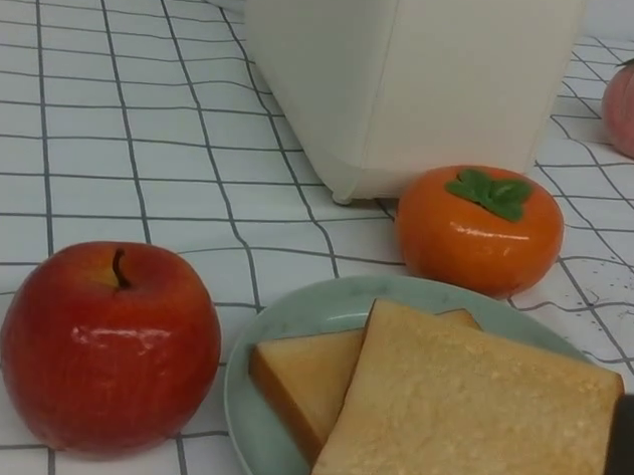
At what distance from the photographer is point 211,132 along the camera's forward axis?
1.893 ft

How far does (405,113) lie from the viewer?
0.473 m

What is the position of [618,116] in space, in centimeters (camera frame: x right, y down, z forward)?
(21.8, -8.7, 65.6)

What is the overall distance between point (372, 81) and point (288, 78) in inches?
4.36

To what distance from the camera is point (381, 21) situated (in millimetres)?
447

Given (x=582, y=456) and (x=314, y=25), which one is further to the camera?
(x=314, y=25)

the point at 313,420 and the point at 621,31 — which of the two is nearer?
the point at 313,420

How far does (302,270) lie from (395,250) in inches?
2.56

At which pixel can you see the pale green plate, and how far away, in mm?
(274, 328), 412 mm

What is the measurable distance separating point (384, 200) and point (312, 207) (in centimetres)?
5.0

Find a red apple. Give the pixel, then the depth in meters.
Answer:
[110, 347], 0.306 meters

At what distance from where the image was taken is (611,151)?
0.703 m

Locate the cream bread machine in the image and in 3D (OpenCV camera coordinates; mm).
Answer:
(414,37), at (48, -99, 448)

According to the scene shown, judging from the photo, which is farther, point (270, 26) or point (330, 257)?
point (270, 26)

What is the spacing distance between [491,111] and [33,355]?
0.925 feet

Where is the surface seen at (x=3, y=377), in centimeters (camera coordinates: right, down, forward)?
(-11.3, 5.0, 33.0)

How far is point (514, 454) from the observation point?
1.140 feet

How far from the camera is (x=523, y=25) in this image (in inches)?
18.28

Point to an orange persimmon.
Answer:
(479, 227)

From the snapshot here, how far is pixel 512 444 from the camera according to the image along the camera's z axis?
0.351 meters

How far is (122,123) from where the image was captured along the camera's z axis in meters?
0.561
